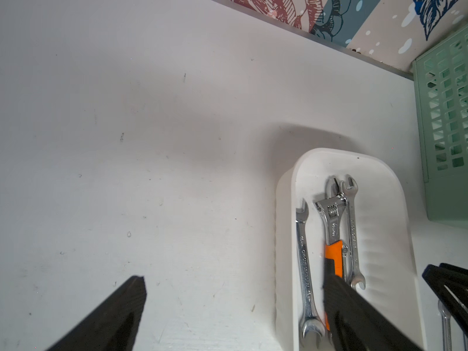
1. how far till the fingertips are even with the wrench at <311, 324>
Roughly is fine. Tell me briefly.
Still 8 centimeters.
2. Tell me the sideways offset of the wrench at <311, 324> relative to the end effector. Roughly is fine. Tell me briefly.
Close to 10 centimeters to the right.
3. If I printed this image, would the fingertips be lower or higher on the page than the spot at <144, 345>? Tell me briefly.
The fingertips are higher in the image.
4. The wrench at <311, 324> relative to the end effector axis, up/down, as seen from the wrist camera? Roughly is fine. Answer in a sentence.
Moving 19 centimeters down aligns it.
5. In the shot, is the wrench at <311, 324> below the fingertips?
Yes.
